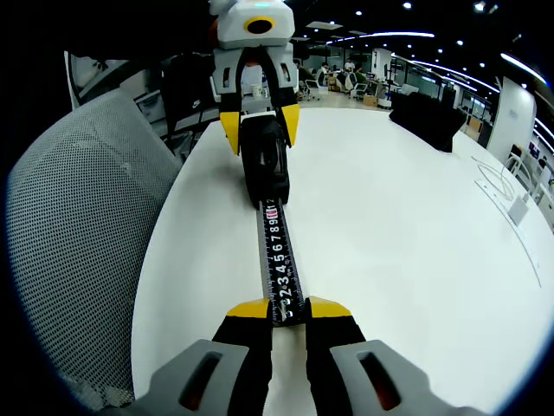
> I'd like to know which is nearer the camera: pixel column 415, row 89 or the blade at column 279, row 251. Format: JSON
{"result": "blade at column 279, row 251"}
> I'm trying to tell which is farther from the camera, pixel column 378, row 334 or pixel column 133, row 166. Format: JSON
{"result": "pixel column 133, row 166"}
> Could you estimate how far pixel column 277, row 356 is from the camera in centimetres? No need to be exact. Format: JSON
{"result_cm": 10}
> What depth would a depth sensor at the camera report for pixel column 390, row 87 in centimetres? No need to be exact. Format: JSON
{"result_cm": 357}
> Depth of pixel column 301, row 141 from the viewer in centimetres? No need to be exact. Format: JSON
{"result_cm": 32}
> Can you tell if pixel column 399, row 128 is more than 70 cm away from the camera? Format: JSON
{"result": false}
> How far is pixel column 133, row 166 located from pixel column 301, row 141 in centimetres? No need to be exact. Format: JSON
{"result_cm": 29}
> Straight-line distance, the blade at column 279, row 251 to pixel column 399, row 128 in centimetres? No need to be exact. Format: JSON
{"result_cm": 49}
